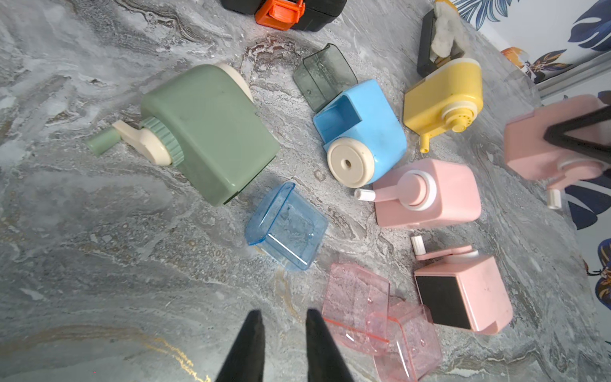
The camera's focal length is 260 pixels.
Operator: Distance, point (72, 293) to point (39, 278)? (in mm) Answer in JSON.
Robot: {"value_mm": 19}
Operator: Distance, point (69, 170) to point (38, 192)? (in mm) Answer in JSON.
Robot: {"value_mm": 20}
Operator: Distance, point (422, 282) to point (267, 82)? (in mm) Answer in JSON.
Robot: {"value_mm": 256}
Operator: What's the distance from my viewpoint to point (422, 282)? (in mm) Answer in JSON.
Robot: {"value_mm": 288}
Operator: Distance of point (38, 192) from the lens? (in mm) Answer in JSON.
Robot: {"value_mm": 145}
